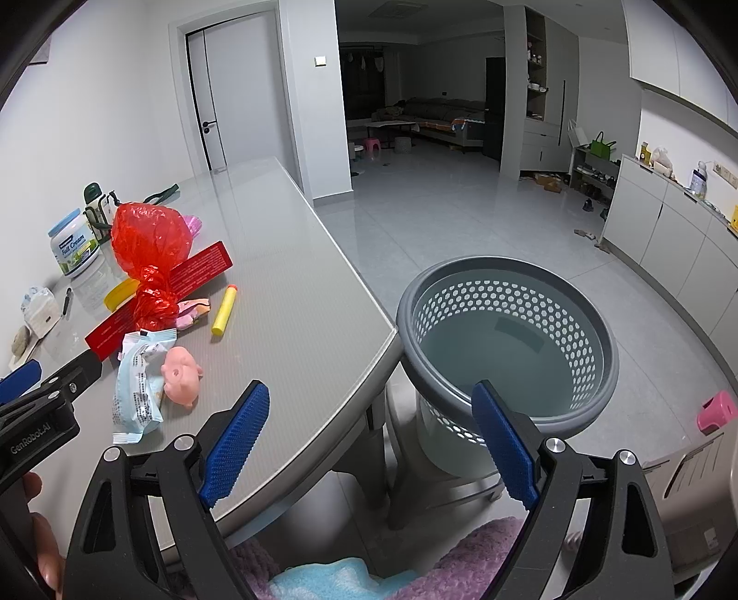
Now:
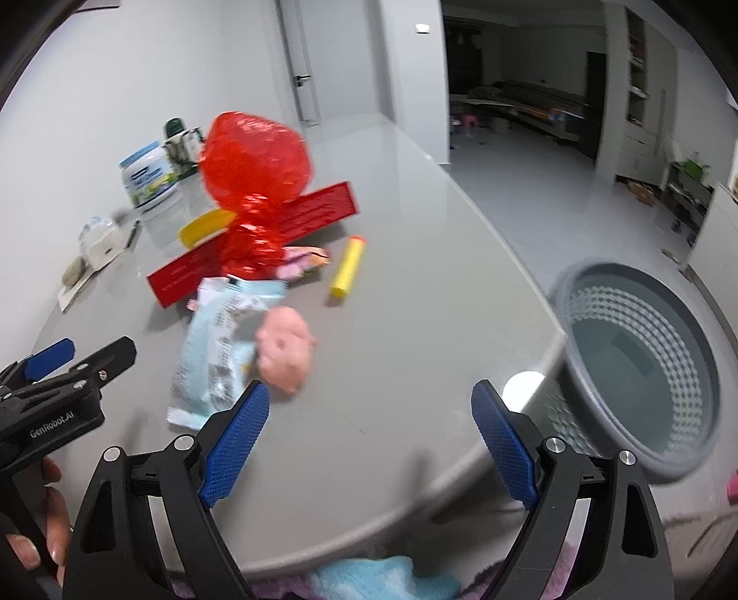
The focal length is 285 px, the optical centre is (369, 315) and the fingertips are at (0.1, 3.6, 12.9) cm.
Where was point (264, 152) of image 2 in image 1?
[152, 233]
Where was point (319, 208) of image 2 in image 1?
[201, 267]
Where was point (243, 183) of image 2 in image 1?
[141, 258]
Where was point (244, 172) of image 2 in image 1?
[141, 249]
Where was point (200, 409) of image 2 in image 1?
[132, 428]
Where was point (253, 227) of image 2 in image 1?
[152, 291]
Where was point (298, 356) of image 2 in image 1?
[187, 379]
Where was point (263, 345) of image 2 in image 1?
[165, 375]
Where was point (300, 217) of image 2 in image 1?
[188, 277]
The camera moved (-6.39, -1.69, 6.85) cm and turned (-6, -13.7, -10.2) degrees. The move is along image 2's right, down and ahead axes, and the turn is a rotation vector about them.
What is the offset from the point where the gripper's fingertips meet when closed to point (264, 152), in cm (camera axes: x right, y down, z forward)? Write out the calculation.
Same point in image 1: (152, 233)
Lens distortion: too large to triangulate
Depth by eye ≈ 18.1 cm
Right of the camera ≈ -8.0 cm
Down from the camera ≈ -12.5 cm
Offset = (right, down, depth) - fingertips = (-8.0, -12.5, 18.1) - (0.1, 3.6, 12.9) = (-8.1, -16.1, 5.2) cm
Between the fingers? no
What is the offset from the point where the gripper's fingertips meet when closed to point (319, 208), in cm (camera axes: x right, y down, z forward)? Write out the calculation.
Same point in image 1: (201, 267)
Lens distortion: too large to triangulate
Depth by eye ≈ 25.6 cm
Right of the camera ≈ -4.8 cm
Down from the camera ≈ -10.2 cm
Offset = (right, down, depth) - fingertips = (-4.8, -10.2, 25.6) - (0.1, 3.6, 12.9) = (-4.9, -13.8, 12.7) cm
Between the fingers? no
